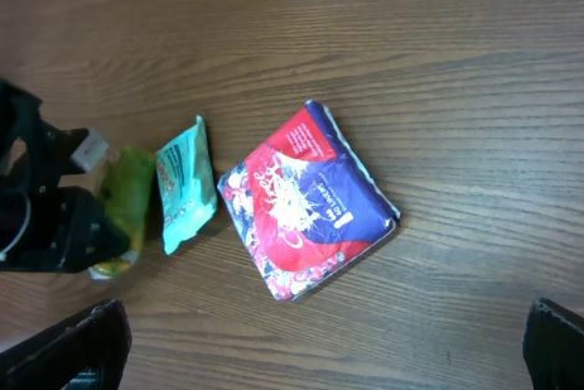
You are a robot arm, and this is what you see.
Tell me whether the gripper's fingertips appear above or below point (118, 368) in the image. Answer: above
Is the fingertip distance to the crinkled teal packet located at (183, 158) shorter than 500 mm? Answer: yes
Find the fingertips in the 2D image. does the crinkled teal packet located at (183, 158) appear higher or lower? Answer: higher
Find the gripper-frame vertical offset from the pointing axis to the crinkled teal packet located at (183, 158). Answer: down: 100 mm
